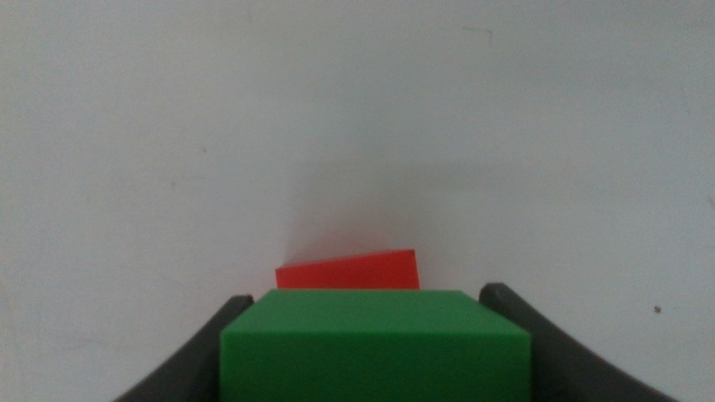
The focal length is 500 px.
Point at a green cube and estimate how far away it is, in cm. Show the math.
Pixel: (321, 345)
Endpoints: (221, 346), (530, 346)
Apparent size = 530 - 221 = 309 px
True size ≈ 5.4 cm
Depth = focal length * true size / apparent size = 500 * 5.4 / 309 = 8.7 cm
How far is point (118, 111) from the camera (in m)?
0.226
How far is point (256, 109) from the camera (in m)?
0.231
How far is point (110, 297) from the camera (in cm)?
21.8
